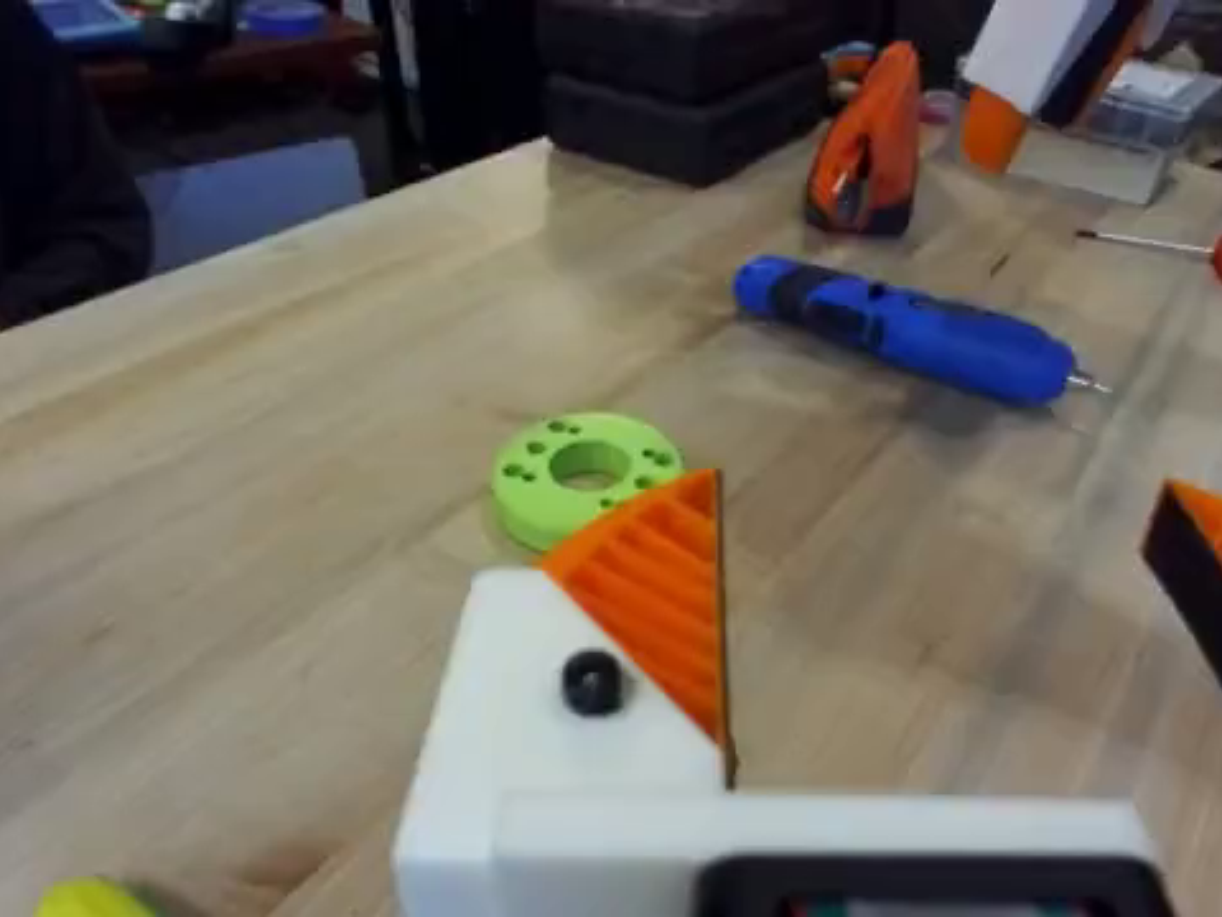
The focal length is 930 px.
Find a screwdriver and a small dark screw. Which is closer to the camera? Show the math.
Screwdriver: pixel (966, 345), depth ≈ 50.7 cm
Small dark screw: pixel (591, 673), depth ≈ 13.0 cm
Compare the depths: 13.0 < 50.7
Closer to the camera: small dark screw
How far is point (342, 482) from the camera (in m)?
0.44
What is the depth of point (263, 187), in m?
1.43
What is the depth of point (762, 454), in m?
0.47
